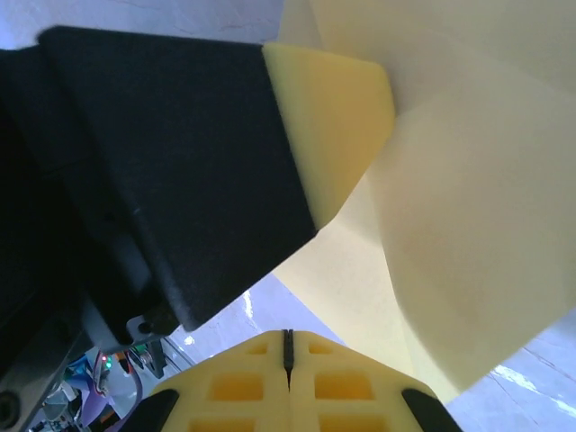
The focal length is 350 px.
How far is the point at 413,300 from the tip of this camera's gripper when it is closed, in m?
0.044

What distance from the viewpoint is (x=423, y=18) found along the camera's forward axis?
0.254 ft

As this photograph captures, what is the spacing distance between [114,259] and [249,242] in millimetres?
30

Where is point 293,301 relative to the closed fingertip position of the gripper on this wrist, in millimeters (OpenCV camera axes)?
(3, 2, 63)

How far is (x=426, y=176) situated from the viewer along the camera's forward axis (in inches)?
3.62

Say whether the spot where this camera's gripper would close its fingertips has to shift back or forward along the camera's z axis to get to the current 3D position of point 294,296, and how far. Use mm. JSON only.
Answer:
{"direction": "forward", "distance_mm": 61}

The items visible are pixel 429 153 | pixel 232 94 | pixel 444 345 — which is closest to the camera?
pixel 232 94

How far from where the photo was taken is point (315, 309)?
147 millimetres

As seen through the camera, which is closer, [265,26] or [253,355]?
[253,355]

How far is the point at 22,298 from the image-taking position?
6.2 centimetres

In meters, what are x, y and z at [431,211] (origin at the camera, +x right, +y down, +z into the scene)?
(0.040, -0.001, 0.095)

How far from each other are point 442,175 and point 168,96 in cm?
6.7

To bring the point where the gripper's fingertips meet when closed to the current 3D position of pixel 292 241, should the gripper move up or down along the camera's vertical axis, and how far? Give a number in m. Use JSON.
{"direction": "up", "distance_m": 0.030}

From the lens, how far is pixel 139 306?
0.080 metres

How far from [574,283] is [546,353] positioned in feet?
0.074

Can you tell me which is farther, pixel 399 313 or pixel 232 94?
pixel 399 313

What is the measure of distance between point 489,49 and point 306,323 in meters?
0.122

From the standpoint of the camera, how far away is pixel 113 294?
7.6 centimetres

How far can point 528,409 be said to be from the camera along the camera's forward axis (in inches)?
3.90

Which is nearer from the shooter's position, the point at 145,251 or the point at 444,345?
the point at 145,251

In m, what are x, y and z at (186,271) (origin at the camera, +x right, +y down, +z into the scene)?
(-0.018, 0.010, 0.065)

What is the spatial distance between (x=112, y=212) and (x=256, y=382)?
43 mm

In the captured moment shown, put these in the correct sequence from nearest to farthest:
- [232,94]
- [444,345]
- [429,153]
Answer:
[232,94] → [429,153] → [444,345]

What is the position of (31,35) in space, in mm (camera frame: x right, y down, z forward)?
(-172, -124, 238)

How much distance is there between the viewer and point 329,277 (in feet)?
0.438

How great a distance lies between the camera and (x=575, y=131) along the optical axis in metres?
0.068

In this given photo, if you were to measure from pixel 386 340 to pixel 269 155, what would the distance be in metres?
0.092
